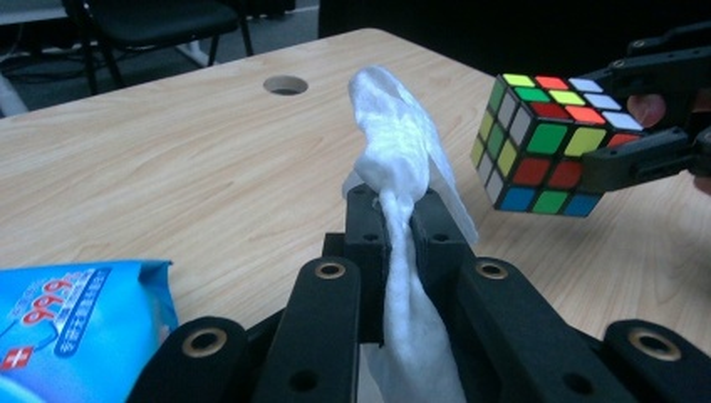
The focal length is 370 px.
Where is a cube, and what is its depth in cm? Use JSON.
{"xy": [554, 120], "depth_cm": 16.3}
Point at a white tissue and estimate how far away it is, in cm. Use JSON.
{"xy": [401, 163], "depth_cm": 9.7}
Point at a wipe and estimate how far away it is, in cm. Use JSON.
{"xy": [88, 313], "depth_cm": 12.7}
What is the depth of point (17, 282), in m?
0.134
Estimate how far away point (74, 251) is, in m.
0.223
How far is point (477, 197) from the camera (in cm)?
30.5
